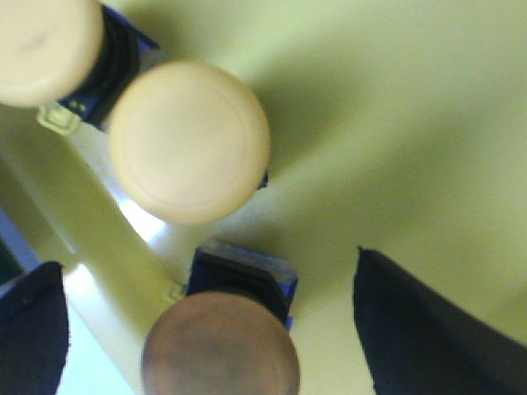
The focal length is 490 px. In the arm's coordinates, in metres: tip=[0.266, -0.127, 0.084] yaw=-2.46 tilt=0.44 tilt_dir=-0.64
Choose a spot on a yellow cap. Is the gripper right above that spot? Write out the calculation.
Yellow cap: pixel (24, 22)
Where the gripper would land: (218, 295)
Gap right in the image ≈ -0.045 m
Gap up in the image ≈ 0.067 m
Image right, in the arm's axes = (cos(yaw), sin(yaw)) = (cos(-2.46), sin(-2.46)) = (-0.777, -0.630)
Image up, in the arm's axes = (-sin(yaw), cos(yaw)) = (0.630, -0.777)
Move = gap right × image right + gap up × image up = -0.045 × (-0.777, -0.630) + 0.067 × (0.630, -0.777) = (0.077, -0.024) m
Goal = tip + move = (0.266, -0.127) + (0.077, -0.024) = (0.343, -0.151) m
Distance to move = √(0.077² + (-0.024)²) = 0.081 m
Lined up (within 0.02 m)? 0.081 ≥ 0.02, so no
